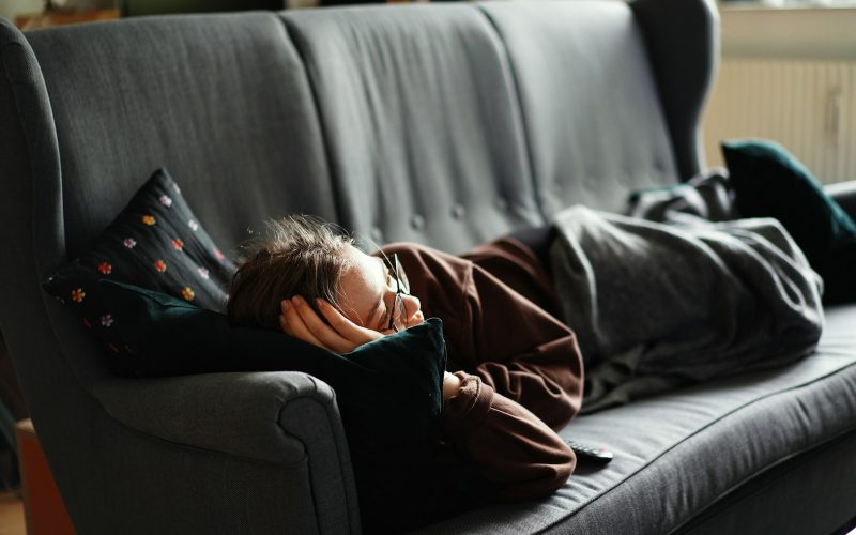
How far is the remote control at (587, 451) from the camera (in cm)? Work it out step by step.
Edges: (567, 444), (613, 455)
Physical span across the view ≈ 6.9 cm
Span in pixels = √((613 - 567)² + (455 - 444)²) = 47 px
Focal length ≈ 1000 px
Depth = focal length · physical span / span in pixels = 1000 · 6.9 / 47 = 146.8 cm
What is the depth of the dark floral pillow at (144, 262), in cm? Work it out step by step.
Edges: (94, 337), (207, 232)
Physical span across the view ≈ 22.9 cm
Span in pixels = √((207 - 94)² + (337 - 232)²) = 154 px
Depth = focal length · physical span / span in pixels = 1000 · 22.9 / 154 = 148.7 cm
